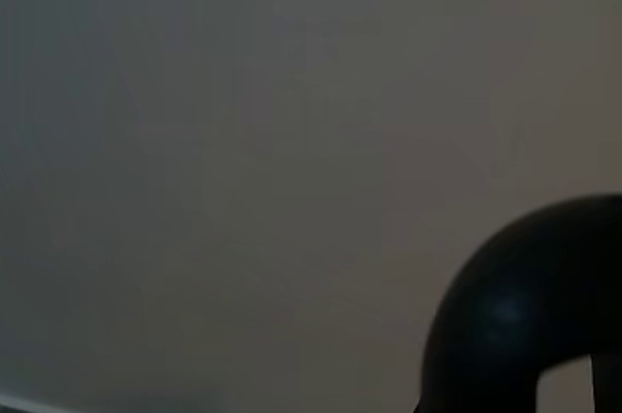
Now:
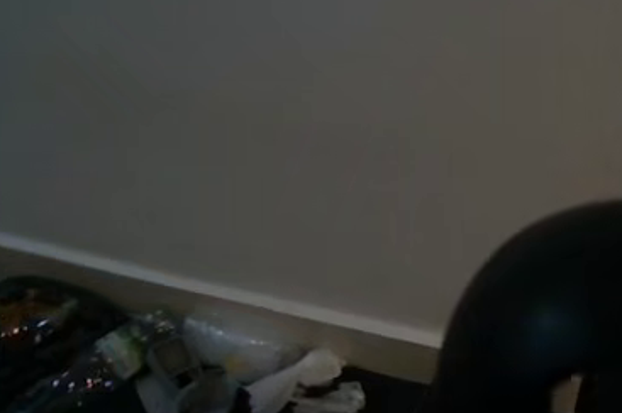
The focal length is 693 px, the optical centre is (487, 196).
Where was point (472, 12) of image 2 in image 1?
[489, 225]
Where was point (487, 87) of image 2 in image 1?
hidden
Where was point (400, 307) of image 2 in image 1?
out of view
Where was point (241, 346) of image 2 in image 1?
out of view
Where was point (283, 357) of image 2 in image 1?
out of view
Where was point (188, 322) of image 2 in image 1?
out of view
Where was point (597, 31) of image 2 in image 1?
hidden
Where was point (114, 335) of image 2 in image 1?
out of view
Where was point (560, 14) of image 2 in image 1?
hidden
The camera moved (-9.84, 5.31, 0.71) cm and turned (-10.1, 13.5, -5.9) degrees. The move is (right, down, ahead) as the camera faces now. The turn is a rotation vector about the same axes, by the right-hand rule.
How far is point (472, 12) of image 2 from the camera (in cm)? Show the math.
In image 1: (489, 225)
Lens distortion: small
With the camera's turn undone = (489, 225) rotated by (10.1, -13.5, 5.9) degrees = (325, 92)
Disparity in x = 325 - 472 = -147 px
Pixels from centre = 325 - 487 = -162 px
Depth = (focal length * move right - pixels from centre * move ahead) / disparity = (693 * (-9.84) - (-162) * 0.71) / (-147) = (-6819.12 - (-115.02)) / (-147) = -6704.1 / (-147) = 45.6 cm
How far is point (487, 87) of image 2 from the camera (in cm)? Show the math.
In image 1: hidden, so can't triangulate
Depth by eye: about 49.4 cm
